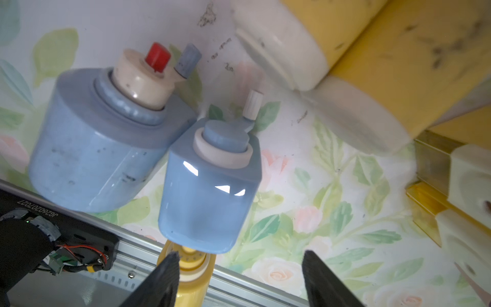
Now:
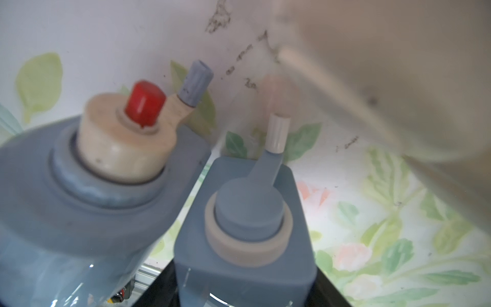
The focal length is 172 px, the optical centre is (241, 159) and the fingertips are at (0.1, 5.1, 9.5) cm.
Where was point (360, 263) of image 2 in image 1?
[314, 225]
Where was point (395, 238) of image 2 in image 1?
[338, 201]
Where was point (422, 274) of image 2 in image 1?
[360, 234]
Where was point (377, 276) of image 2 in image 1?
[328, 238]
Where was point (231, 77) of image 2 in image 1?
[215, 61]
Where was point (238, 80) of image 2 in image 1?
[220, 64]
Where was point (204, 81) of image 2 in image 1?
[195, 58]
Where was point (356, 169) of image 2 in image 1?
[306, 140]
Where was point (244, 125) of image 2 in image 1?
[223, 100]
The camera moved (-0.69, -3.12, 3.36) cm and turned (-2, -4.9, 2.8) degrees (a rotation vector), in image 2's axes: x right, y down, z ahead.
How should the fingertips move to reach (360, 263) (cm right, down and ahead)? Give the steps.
Same point in image 1: (314, 225)
Lens distortion: small
With the camera's turn undone = (314, 225) rotated by (2, 4.9, -2.8) degrees = (334, 217)
Parallax in y = 217 - 263 = -46 px
Pixels from centre = 217 - 159 = 58 px
Depth = (focal length * move down - pixels from centre * move ahead) / parallax = (172 * (-3.12) - 58 * 3.36) / (-46) = (-536.64 - 194.88) / (-46) = -731.52 / (-46) = 15.9 cm
Right of the camera: about 11.1 cm
Down from the camera: about 8.9 cm
From the fingertips = (right, down, depth) - fingertips = (11.1, 8.9, 15.9) - (0.1, 5.1, 9.5) = (11.0, 3.8, 6.4) cm
Is that point where the fingertips would close? no
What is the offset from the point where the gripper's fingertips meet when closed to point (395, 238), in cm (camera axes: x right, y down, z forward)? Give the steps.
Same point in image 1: (338, 201)
Lens distortion: small
With the camera's turn undone = (338, 201) rotated by (2, 4.9, -2.8) degrees = (359, 191)
Parallax in y = 191 - 238 = -47 px
Pixels from centre = 191 - 159 = 32 px
Depth = (focal length * move down - pixels from centre * move ahead) / parallax = (172 * (-3.12) - 32 * 3.36) / (-47) = (-536.64 - 107.52) / (-47) = -644.16 / (-47) = 13.7 cm
Right of the camera: about 12.4 cm
Down from the camera: about 5.9 cm
From the fingertips = (right, down, depth) - fingertips = (12.4, 5.9, 13.7) - (0.1, 5.1, 9.5) = (12.3, 0.8, 4.2) cm
Is that point where the fingertips would close? no
